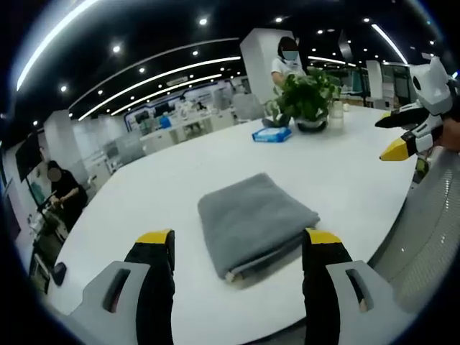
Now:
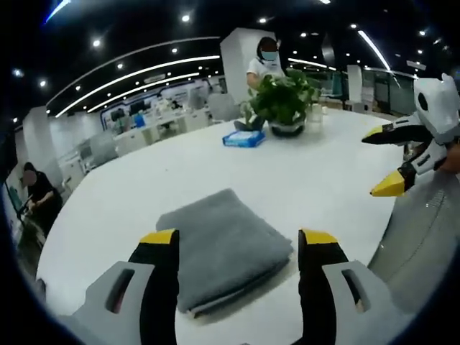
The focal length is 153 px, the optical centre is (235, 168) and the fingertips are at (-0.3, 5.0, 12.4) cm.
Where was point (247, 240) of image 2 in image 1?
[279, 213]
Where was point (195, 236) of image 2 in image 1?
[233, 212]
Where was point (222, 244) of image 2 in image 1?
[257, 217]
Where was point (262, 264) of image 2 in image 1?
[293, 231]
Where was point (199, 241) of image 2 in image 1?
[236, 216]
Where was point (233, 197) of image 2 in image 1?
[267, 179]
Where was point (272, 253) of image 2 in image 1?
[301, 223]
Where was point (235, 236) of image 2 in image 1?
[268, 211]
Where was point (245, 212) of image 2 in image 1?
[277, 191]
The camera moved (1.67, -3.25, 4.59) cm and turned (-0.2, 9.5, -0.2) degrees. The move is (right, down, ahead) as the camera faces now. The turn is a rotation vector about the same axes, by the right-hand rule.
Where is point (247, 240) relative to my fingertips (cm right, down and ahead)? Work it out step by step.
Same point in image 1: (279, 213)
Lens distortion: too large to triangulate
Depth by eye ≈ 21.5 cm
Right of the camera ≈ 1.8 cm
Down from the camera ≈ 11.0 cm
Offset = (right, down, depth) - fingertips = (1.8, 11.0, 21.5) - (-0.3, 5.0, 12.4) = (2.1, 6.0, 9.1) cm
If I closed now, would that point be between the fingertips? no
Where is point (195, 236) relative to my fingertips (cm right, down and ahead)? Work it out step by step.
Same point in image 1: (233, 212)
Lens distortion: too large to triangulate
Depth by eye ≈ 23.5 cm
Right of the camera ≈ -6.8 cm
Down from the camera ≈ 11.5 cm
Offset = (right, down, depth) - fingertips = (-6.8, 11.5, 23.5) - (-0.3, 5.0, 12.4) = (-6.5, 6.5, 11.1) cm
If I closed now, would that point be between the fingertips? no
